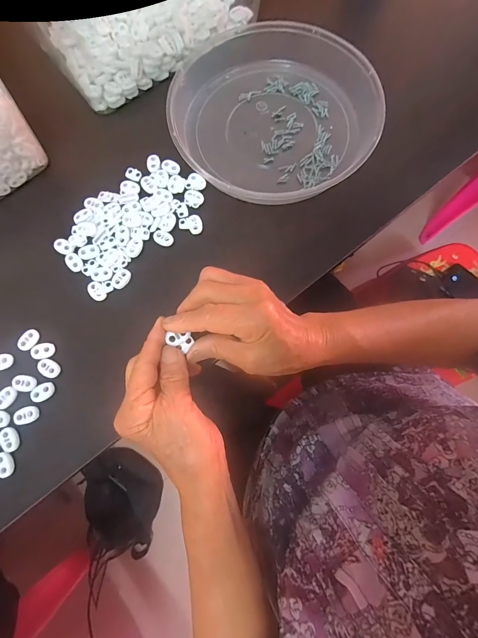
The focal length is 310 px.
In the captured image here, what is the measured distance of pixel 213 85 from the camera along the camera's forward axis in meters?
0.40

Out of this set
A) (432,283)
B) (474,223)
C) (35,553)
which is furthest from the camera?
(474,223)

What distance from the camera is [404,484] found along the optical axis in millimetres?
228

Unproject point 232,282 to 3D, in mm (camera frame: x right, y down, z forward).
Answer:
(-6, -30, 253)

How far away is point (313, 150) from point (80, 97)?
0.28m

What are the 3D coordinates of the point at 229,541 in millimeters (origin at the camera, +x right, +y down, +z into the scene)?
(-8, 180, 251)

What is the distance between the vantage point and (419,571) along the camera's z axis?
0.18 meters

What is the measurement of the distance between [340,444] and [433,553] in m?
0.12

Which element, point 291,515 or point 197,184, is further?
point 197,184

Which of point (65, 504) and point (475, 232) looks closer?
point (65, 504)

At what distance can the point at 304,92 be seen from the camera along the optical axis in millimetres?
388

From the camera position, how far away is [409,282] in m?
0.62

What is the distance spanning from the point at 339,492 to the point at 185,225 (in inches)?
11.73

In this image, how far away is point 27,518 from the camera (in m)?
0.76

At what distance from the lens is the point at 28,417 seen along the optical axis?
11.60 inches

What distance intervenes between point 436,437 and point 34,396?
0.35 m

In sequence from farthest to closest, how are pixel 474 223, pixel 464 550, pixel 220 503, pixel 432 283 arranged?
pixel 474 223
pixel 432 283
pixel 220 503
pixel 464 550

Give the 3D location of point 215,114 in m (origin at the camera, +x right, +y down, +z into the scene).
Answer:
(-0.029, -0.252, 0.382)

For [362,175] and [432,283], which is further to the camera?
[362,175]

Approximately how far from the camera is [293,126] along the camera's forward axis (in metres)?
0.38

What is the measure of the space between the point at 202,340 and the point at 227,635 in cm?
23.7

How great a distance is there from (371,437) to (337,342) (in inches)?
3.68

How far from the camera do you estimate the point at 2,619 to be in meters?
0.64
